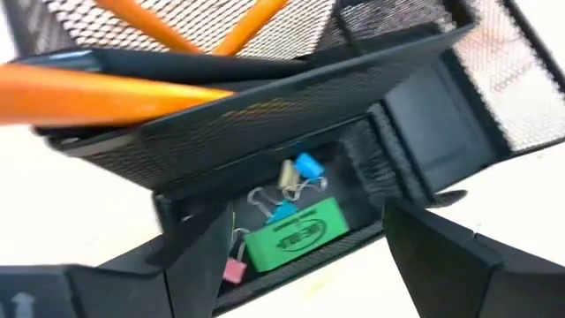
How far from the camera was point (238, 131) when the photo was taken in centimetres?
8.0

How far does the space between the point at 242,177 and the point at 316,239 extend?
0.048 meters

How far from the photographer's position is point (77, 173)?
141 millimetres

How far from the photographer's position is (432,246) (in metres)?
0.076

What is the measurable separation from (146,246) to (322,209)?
0.093m

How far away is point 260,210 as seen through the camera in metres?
0.146

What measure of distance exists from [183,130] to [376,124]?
92 mm

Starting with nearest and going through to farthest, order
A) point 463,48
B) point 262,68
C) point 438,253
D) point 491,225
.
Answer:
point 438,253, point 262,68, point 491,225, point 463,48

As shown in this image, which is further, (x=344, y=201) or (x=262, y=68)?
(x=344, y=201)

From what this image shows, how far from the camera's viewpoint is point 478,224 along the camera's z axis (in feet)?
0.576

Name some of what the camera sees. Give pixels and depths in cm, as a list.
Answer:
- small green eraser [296, 231]: 14.1 cm

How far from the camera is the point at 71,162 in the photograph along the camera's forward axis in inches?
5.57

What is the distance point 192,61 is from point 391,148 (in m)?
0.088

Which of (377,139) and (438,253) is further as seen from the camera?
(377,139)

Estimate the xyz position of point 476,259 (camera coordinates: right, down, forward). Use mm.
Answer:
(42, 21, 61)

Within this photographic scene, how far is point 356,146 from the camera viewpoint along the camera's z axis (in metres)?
0.160

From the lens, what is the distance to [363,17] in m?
0.145

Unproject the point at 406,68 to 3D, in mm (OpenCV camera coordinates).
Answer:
(39, -30, 90)
